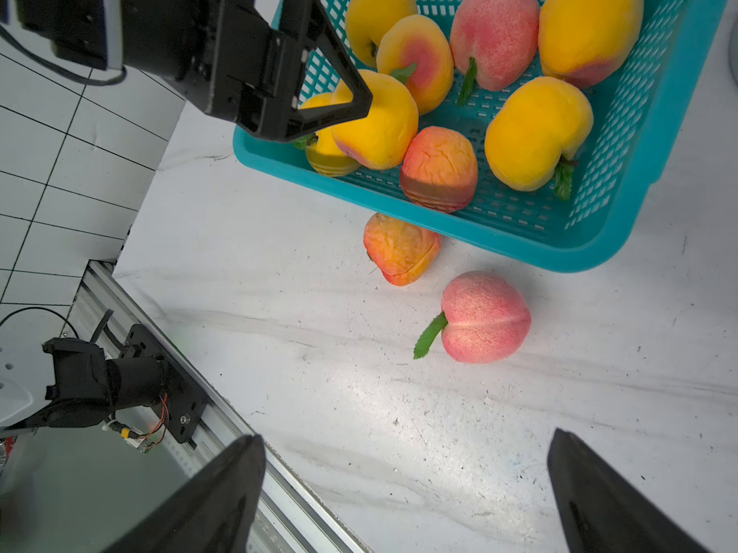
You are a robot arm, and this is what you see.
**Is the turquoise basket seen at [570, 254] less than 30cm away from the gripper tips or not?**
Yes

**If the end effector should aim straight at the yellow peach seen at [380, 120], what in-plane move is needed? (in cm) Use signs: + is right and up.**
(-2, 8)

**How far ahead along the tool axis is the yellow peach seen at [380, 120] from the TCP? (in cm)**
22

